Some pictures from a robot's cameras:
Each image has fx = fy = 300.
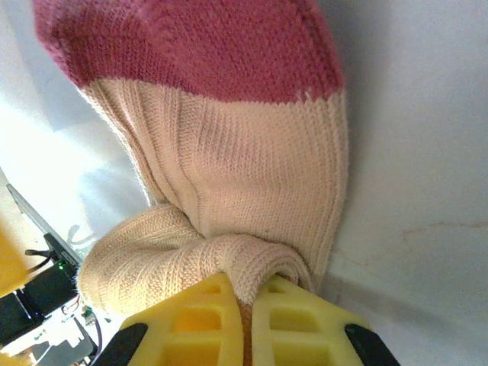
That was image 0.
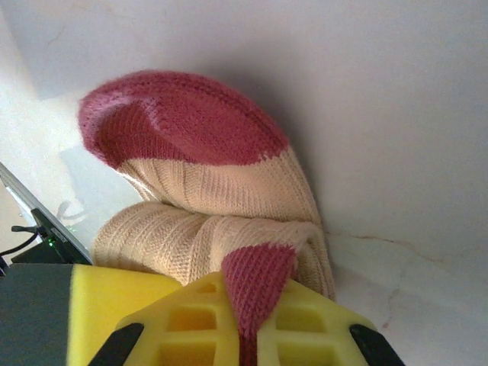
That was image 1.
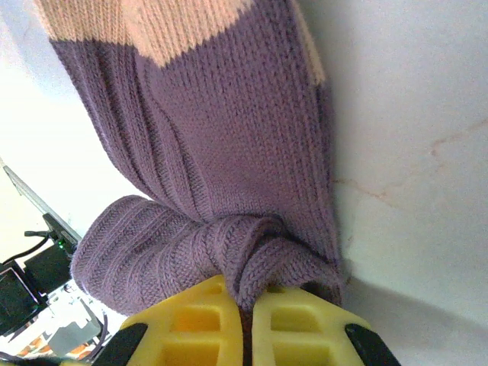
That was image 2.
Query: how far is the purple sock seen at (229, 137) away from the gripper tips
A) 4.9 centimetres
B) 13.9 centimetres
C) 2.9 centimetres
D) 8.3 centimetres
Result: A)
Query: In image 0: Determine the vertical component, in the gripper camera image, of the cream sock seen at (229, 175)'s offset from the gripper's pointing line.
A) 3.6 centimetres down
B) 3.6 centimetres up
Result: B)
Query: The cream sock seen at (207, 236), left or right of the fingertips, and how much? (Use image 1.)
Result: 1.3 centimetres to the left
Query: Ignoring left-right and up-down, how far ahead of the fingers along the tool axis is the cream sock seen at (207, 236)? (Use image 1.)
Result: 1.3 centimetres
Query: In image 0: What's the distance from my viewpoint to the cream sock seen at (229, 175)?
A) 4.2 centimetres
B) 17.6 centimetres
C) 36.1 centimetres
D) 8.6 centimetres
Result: D)
